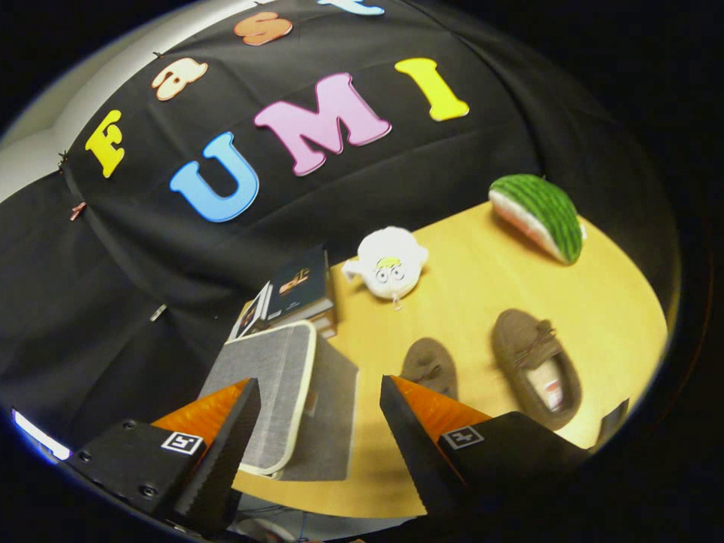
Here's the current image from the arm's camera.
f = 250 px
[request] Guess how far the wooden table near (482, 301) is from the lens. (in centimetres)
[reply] 44.2 centimetres.
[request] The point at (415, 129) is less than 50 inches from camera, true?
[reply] Yes.
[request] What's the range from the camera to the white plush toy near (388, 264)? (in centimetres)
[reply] 53.6 centimetres.
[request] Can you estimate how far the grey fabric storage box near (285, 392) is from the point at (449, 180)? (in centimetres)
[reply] 85.8 centimetres.
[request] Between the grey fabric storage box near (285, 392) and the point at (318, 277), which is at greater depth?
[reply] The point at (318, 277).
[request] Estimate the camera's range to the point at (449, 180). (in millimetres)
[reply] 789 millimetres.
